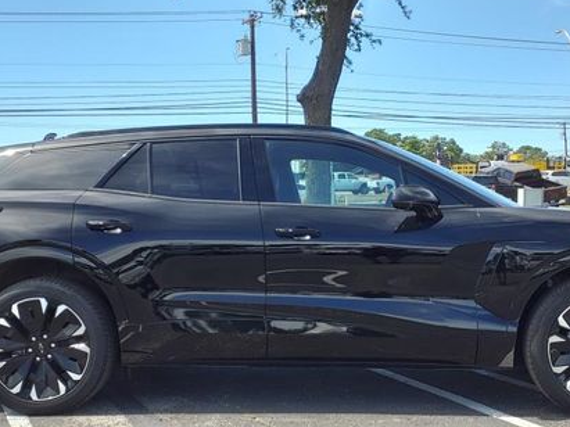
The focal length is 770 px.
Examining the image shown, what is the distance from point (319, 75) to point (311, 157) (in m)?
8.09

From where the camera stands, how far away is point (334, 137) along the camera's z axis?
4.85 metres

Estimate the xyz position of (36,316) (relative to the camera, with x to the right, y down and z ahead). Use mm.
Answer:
(-1507, 631, 4744)

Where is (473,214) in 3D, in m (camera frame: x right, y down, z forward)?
(1.14, 0.00, 4.59)

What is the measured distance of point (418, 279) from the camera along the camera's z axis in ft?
14.8

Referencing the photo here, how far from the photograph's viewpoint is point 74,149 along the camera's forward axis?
16.8 ft

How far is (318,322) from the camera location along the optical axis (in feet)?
14.9

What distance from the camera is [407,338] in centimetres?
450

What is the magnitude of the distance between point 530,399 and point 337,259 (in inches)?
66.7

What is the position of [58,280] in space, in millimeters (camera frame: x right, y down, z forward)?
(-1398, 419, 4834)

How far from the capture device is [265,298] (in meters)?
4.60

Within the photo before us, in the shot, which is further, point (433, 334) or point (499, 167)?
point (499, 167)

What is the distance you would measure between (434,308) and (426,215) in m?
0.56

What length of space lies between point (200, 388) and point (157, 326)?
3.03ft

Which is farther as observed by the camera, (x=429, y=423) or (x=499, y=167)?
(x=499, y=167)

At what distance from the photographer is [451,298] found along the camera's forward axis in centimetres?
452

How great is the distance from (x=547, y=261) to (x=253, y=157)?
1913mm

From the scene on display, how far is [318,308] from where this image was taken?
4.56m

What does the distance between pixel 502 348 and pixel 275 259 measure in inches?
57.4

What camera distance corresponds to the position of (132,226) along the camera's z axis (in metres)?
4.74

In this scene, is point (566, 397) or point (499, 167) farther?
point (499, 167)
